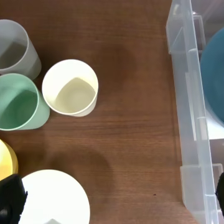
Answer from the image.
Looking down the gripper's axis, how far ahead of the tips is the green cup @ column 14, row 101? Answer in a sentence.
Answer:
The green cup @ column 14, row 101 lies ahead of the gripper tips, along the gripper axis, by 0.231m.
Does the end effector have to travel left to line up with the grey cup @ column 5, row 48?
Answer:
Yes
How much approach distance remains between the fingertips and the grey cup @ column 5, row 48? Answer in a sentence.
Answer:
To be level with the grey cup @ column 5, row 48, the gripper must still advance 0.272m.
Using the camera on my hand, how far up or down is the white bowl @ column 57, row 199 from where I point? Answer in a sentence.
Answer:
The gripper's vertical error to the white bowl @ column 57, row 199, expressed in its own frame, is 0.194m down.
What lateral correction lines the TCP up with the green cup @ column 14, row 101? Answer in a sentence.
Answer:
The horizontal offset in the image from the tool tip to the green cup @ column 14, row 101 is 0.178m to the left.
My camera shows the grey cup @ column 5, row 48; should I move up or down in this frame to point straight at it? Answer in a sentence.
Answer:
To aim directly at the grey cup @ column 5, row 48, the end effector must shift, in its own camera frame, up.
